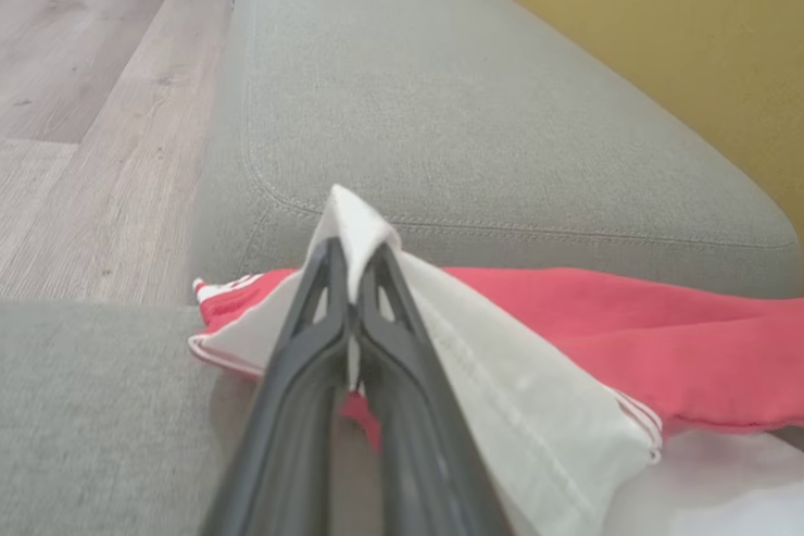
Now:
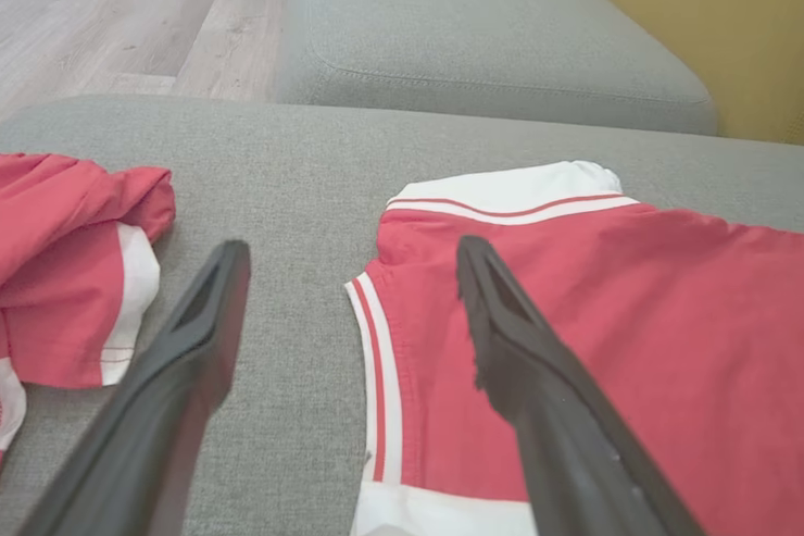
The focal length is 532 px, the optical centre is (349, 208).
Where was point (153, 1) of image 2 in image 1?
[64, 42]
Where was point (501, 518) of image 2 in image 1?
out of view
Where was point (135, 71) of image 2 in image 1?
[26, 135]
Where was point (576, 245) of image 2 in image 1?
out of view
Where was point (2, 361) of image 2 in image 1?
out of view
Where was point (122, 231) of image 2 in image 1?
out of view
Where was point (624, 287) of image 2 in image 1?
out of view
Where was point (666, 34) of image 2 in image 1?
[707, 128]
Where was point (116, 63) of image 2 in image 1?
[3, 124]
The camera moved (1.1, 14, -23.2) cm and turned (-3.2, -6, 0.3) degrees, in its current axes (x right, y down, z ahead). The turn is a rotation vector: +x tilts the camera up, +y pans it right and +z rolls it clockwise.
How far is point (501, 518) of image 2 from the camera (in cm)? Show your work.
Same point in image 1: out of view, so can't triangulate
Estimated depth ≈ 19.0 cm
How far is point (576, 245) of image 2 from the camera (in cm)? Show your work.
Same point in image 1: out of view, so can't triangulate
Estimated depth ≈ 30.4 cm
